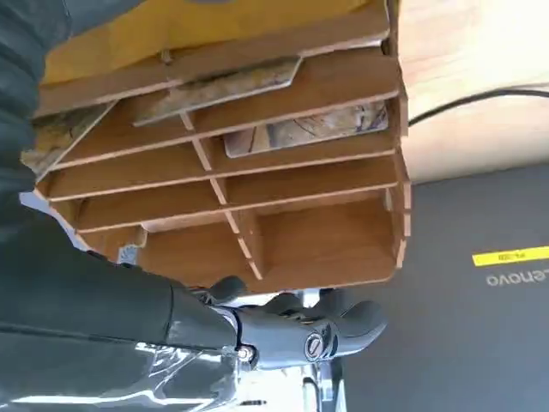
Distance of pixel (497, 389) from the lens? A rough figure will do.
Answer: 310 millimetres
Can you measure pixel (454, 75) to pixel (181, 234)? A rough figure will do.
Answer: 246 millimetres
Looking at this photo, what's the depth of pixel (454, 75)? A rough figure will do.
Answer: 276 millimetres
Would you say pixel (450, 304) or pixel (193, 27) is farther from the camera?
Answer: pixel (450, 304)
Pixel (473, 388) and pixel (104, 239): which is further from the camera?
Answer: pixel (473, 388)
From the camera's point of view, is pixel (181, 234) more than 140 millimetres away? Return a boolean.
Answer: true
What's the 3D distance pixel (193, 27) to pixel (104, 239)? A rough figure will do.
Answer: 163 millimetres
